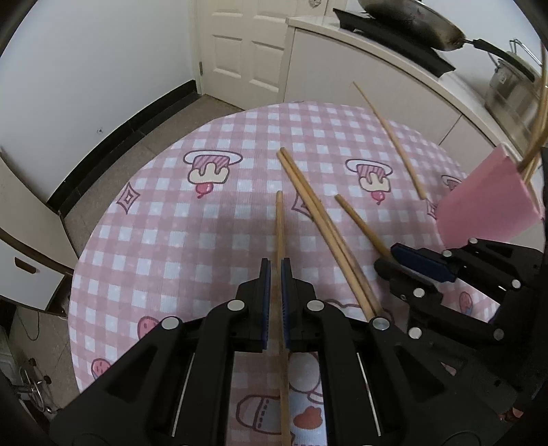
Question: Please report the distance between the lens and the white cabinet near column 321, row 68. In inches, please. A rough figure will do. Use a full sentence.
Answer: The white cabinet near column 321, row 68 appears at a camera distance of 14 inches.

